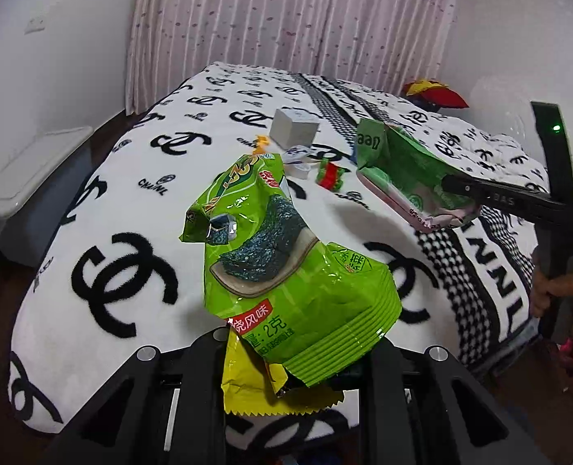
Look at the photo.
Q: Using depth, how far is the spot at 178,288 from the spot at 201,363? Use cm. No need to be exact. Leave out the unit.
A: 16
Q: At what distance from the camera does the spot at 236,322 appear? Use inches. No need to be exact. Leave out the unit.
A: 3
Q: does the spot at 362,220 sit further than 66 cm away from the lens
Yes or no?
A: No.
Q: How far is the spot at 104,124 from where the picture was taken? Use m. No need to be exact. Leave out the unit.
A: 1.57
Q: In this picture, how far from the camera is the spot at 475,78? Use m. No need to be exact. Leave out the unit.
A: 1.50
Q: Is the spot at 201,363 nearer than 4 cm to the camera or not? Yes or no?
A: No.
